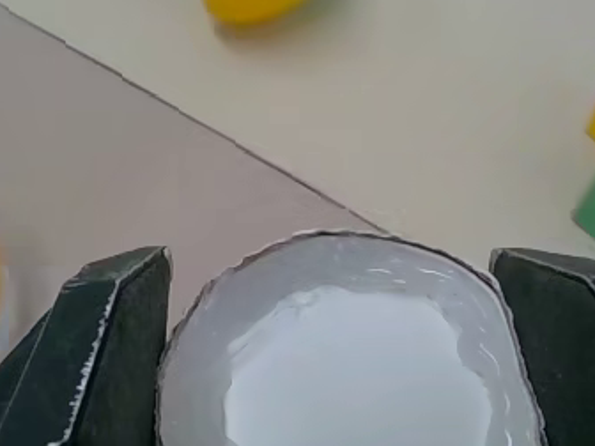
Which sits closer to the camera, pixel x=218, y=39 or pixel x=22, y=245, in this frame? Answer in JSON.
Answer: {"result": "pixel x=22, y=245"}
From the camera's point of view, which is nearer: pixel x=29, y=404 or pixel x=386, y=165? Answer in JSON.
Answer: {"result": "pixel x=29, y=404"}
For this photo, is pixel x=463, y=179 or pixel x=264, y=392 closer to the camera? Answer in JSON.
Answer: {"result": "pixel x=264, y=392"}
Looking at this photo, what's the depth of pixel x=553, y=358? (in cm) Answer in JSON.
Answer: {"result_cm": 8.5}
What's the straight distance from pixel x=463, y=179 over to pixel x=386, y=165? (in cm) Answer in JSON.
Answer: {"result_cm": 3.9}
